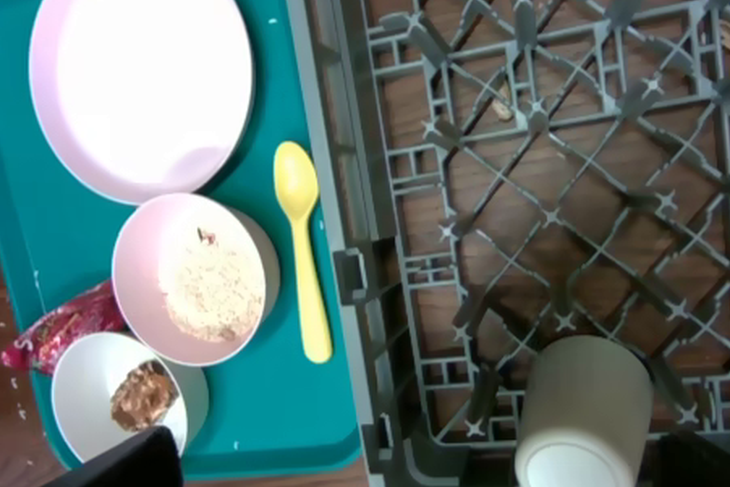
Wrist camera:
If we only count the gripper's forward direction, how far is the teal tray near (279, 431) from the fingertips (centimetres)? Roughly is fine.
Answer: 25 centimetres.
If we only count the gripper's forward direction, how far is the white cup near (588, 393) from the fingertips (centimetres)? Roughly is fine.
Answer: 15 centimetres.
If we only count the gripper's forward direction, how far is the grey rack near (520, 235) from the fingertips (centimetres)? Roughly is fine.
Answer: 25 centimetres.
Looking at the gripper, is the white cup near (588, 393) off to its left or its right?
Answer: Right.
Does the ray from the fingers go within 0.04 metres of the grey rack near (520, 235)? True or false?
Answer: False.
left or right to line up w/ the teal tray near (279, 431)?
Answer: Left.
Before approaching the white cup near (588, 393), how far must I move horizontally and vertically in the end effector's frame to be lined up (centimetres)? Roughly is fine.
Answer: 9 centimetres right; 10 centimetres down.
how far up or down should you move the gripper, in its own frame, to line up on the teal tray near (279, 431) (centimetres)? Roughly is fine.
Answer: 22 centimetres down.
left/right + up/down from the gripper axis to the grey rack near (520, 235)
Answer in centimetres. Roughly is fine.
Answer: 7 centimetres right; 5 centimetres down.
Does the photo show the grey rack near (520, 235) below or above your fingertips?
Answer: Above.
